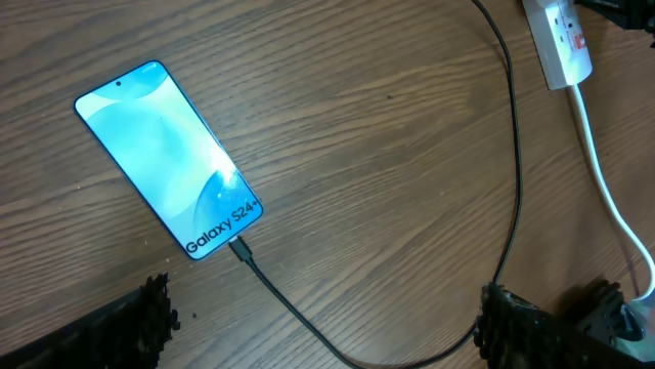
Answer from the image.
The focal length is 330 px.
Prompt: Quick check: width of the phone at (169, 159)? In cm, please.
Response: Close to 7.6cm.

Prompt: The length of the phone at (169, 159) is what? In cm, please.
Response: Estimated 15.7cm.

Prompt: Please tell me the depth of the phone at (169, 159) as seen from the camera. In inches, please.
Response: That's 10.7in.

